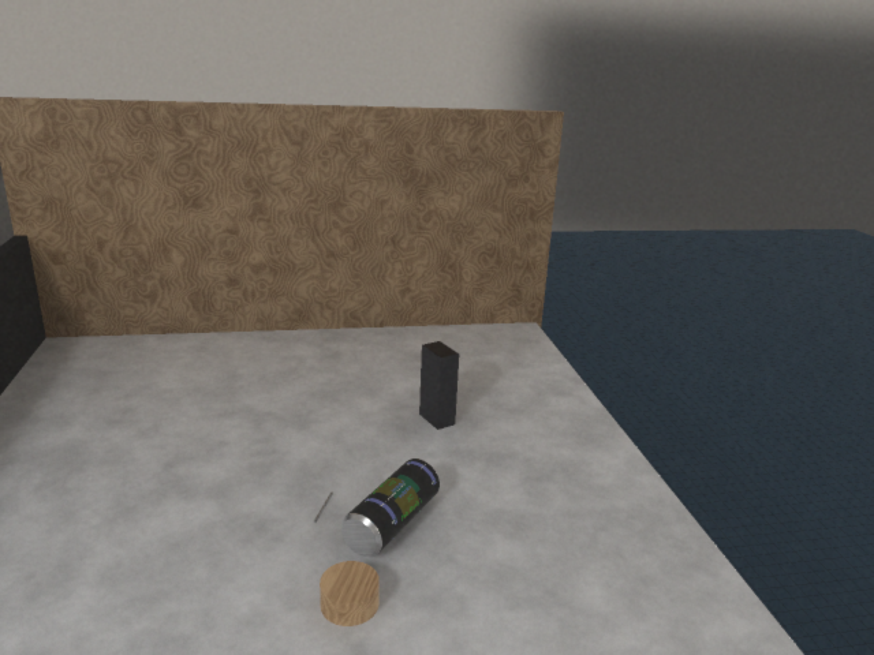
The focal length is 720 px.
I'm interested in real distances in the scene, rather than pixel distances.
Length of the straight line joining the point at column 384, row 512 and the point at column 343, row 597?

111 mm.

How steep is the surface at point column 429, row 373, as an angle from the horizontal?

90°.

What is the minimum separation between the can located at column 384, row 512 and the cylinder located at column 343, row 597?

32 mm.

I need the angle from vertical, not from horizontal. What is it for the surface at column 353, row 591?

90°.

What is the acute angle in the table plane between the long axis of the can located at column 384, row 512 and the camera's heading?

28°.

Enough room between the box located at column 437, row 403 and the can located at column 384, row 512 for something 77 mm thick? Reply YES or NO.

YES.

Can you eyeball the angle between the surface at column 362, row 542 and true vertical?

0°.

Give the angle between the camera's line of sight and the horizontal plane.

23°.

